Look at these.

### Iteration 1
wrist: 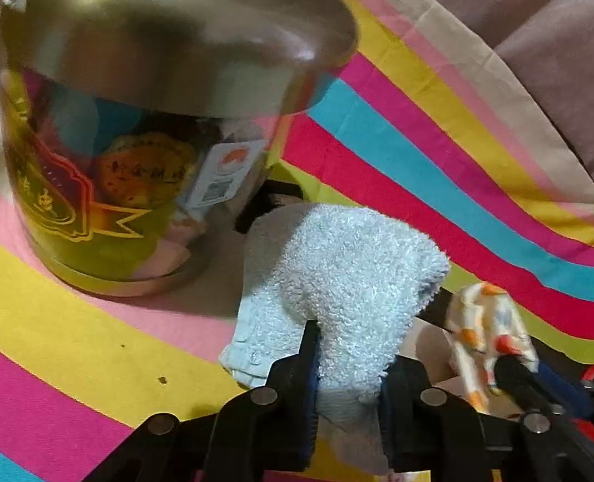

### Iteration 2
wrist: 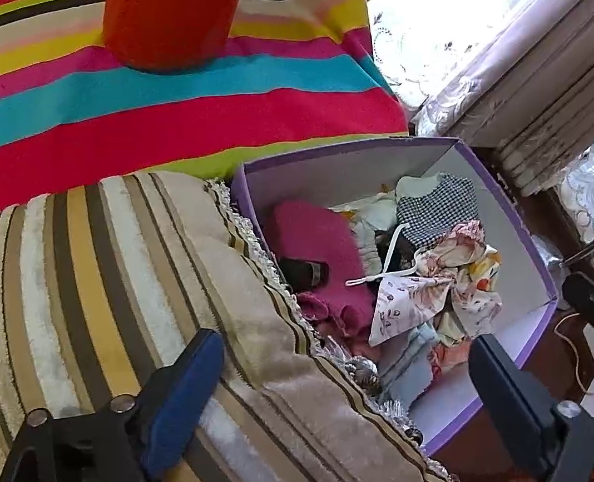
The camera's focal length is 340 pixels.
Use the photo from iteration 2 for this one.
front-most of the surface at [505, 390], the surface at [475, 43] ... the surface at [505, 390]
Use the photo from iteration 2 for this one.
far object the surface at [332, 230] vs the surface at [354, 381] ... the surface at [332, 230]
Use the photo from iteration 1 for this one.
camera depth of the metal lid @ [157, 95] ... 6.9 cm
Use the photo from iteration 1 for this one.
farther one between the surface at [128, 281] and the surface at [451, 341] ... the surface at [451, 341]
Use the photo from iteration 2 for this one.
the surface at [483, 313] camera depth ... 29.0 cm
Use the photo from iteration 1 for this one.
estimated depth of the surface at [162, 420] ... 7.1 cm
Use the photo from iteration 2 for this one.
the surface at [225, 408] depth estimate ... 10.4 cm
